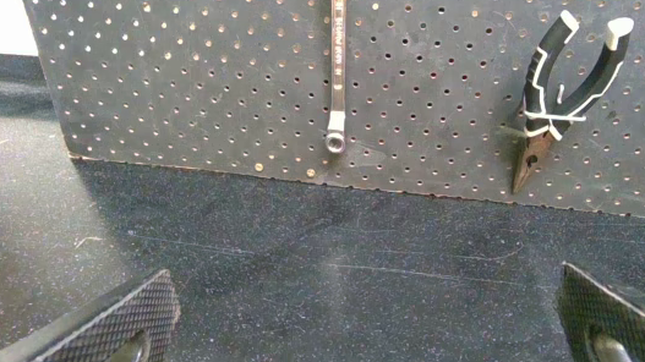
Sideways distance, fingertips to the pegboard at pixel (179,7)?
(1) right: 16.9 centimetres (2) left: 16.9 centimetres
(2) left: 16.9 centimetres
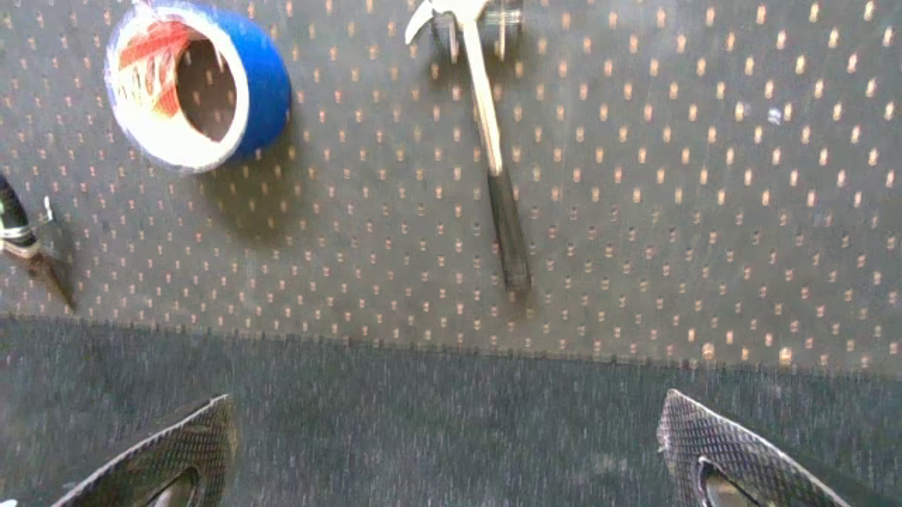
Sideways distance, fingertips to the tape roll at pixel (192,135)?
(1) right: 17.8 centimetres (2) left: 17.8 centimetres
(2) left: 17.8 centimetres
